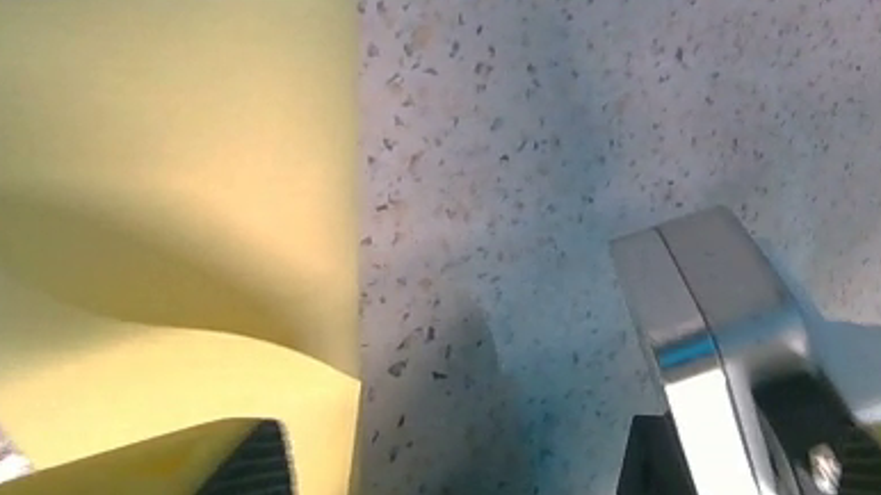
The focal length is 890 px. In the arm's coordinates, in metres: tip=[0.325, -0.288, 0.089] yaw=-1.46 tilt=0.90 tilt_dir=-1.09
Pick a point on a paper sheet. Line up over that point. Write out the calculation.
Paper sheet: at (122, 174)
Spot straight below the gripper: (196, 288)
Offset right in the image: about -0.010 m
Offset up in the image: about 0.021 m
Image right, in the arm's axes = (cos(yaw), sin(yaw)) = (cos(-1.46), sin(-1.46)) = (0.111, -0.994)
Image up, in the arm's axes = (-sin(yaw), cos(yaw)) = (0.994, 0.111)
Move = offset right * image right + offset up * image up = -0.010 * (0.111, -0.994) + 0.021 * (0.994, 0.111) = (0.020, 0.012) m
New position = tip + move = (0.325, -0.288) + (0.020, 0.012) = (0.345, -0.276) m
Distance to move = sqrt(0.020^2 + 0.012^2) = 0.023 m
Lined up already (within 0.02 m)? 0.023 >= 0.02, so no
